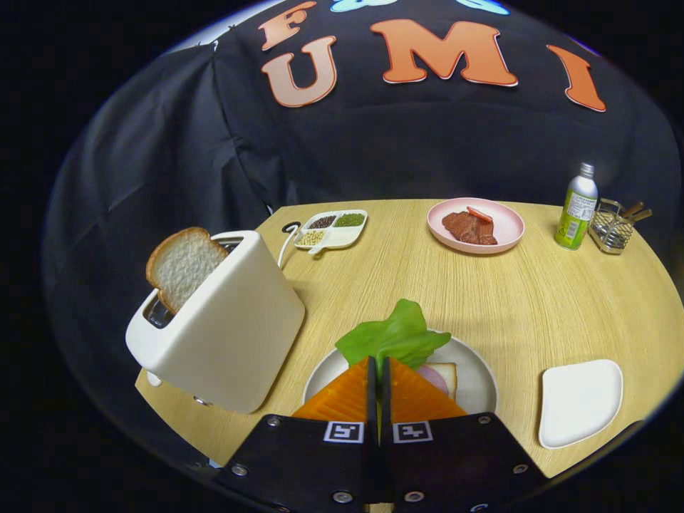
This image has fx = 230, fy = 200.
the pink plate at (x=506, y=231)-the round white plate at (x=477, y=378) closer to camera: round white plate
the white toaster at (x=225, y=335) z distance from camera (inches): 7.5
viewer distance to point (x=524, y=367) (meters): 0.176
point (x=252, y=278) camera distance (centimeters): 23.4
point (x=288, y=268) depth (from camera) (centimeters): 46.6
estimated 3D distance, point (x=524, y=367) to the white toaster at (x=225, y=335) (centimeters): 32.3
